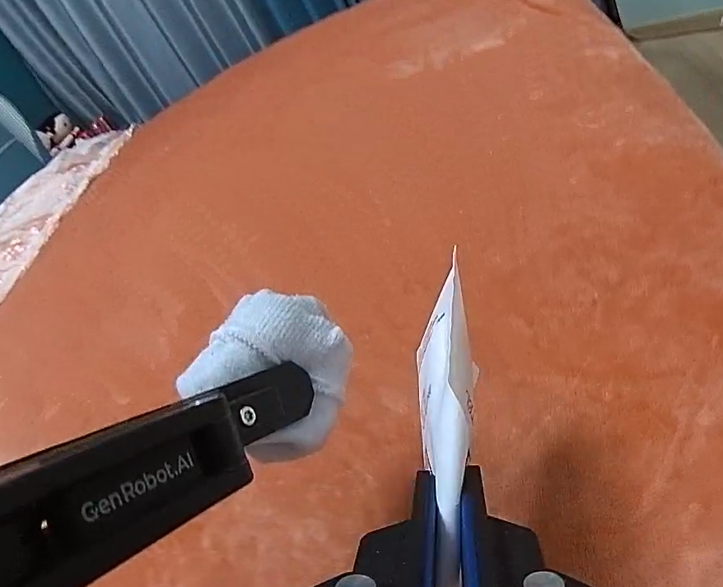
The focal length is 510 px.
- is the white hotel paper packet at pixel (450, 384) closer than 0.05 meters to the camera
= no
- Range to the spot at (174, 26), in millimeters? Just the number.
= 1863
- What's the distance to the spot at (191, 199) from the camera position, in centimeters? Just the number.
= 70.5
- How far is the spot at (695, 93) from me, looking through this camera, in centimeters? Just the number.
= 115.6
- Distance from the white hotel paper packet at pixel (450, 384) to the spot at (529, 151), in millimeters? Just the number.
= 306
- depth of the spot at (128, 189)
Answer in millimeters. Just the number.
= 1038
